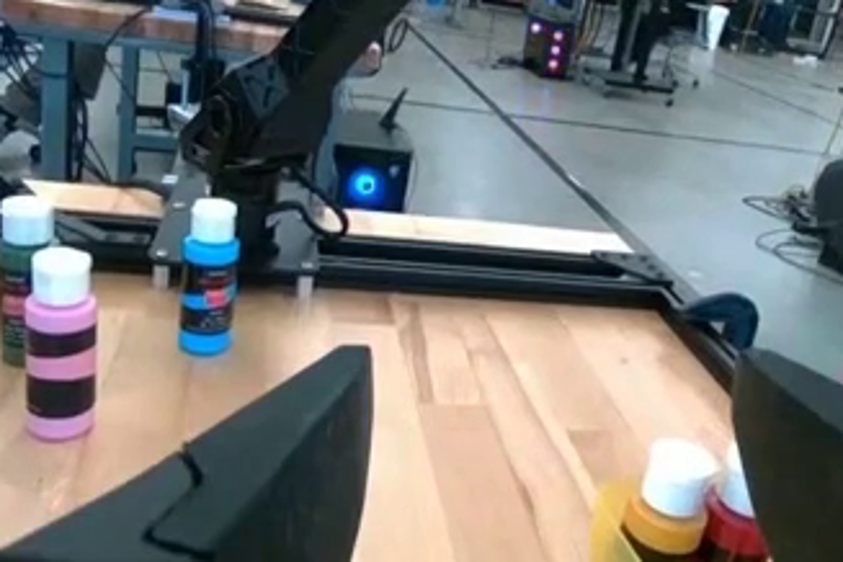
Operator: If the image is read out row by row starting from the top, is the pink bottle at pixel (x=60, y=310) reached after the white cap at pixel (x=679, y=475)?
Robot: no
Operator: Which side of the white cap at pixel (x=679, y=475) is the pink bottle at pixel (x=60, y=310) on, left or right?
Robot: left
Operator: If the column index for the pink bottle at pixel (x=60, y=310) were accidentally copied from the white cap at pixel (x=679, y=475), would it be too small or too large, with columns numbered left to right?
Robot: too large
